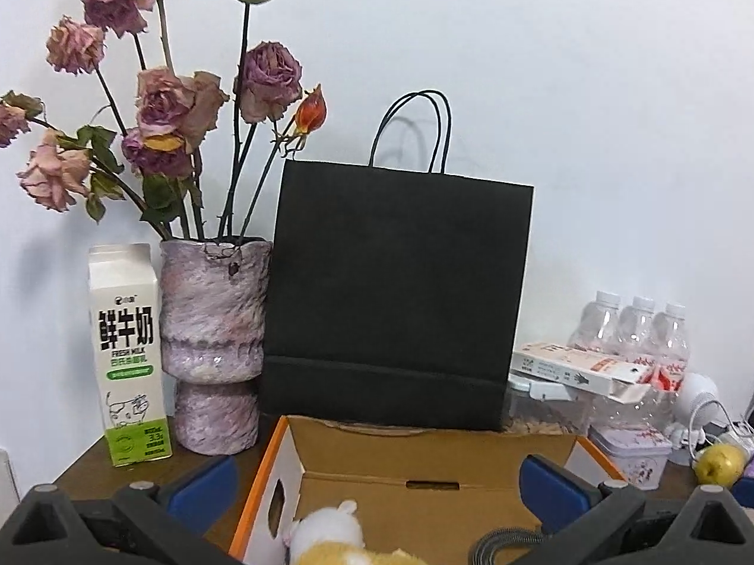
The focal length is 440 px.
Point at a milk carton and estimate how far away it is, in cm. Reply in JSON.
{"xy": [125, 303], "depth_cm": 38.6}
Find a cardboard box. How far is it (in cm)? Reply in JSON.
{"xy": [428, 493], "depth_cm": 45.3}
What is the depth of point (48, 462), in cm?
60.7
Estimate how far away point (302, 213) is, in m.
0.419
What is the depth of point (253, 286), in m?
0.442
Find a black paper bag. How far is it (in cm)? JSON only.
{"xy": [392, 303], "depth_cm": 43.8}
